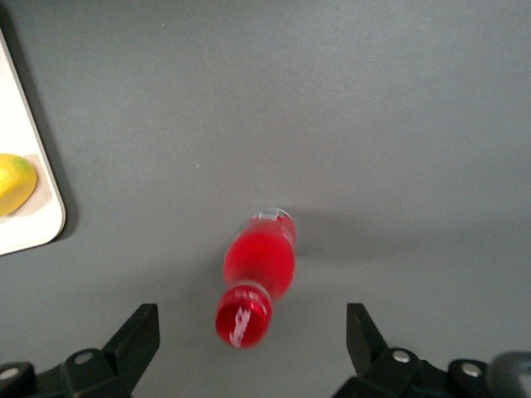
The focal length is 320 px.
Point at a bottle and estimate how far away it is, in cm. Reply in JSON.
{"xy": [259, 264], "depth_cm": 20.0}
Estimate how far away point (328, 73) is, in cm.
30.6
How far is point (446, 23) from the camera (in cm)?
29.4
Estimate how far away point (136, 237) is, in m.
0.34
